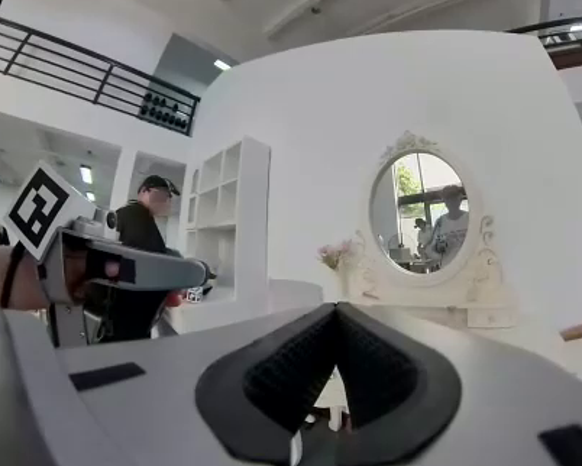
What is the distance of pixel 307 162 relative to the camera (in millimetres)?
1379

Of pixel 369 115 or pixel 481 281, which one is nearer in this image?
pixel 481 281

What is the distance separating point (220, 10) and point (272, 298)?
19.141 ft

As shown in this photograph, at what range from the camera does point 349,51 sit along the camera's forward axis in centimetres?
117.7

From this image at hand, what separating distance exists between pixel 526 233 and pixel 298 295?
4.008ft

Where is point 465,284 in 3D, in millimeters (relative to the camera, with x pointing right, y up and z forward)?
(680, -234, 705)

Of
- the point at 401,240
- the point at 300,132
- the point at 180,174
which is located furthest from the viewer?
the point at 180,174

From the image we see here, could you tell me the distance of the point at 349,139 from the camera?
113.9cm

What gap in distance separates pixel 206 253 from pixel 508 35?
2.661m

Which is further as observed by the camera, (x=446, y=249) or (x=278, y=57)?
(x=278, y=57)

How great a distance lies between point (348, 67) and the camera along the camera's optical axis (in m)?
1.175

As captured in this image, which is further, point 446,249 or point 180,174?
point 180,174

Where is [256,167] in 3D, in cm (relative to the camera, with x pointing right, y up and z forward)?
(-26.8, 49.2, 162.4)

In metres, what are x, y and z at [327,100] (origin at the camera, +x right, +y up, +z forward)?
(0.223, 0.889, 1.285)

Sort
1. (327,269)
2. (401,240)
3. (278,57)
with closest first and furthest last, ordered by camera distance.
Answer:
(401,240) < (327,269) < (278,57)

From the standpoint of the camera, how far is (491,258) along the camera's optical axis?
0.631 meters

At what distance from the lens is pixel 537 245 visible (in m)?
0.505

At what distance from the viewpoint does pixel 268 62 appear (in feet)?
6.320

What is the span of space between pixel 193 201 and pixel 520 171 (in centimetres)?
252.3

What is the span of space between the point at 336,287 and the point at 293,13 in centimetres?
526.9

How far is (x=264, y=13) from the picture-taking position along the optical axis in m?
3.451

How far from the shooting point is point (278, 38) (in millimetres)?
3964

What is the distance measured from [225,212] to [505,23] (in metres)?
5.651
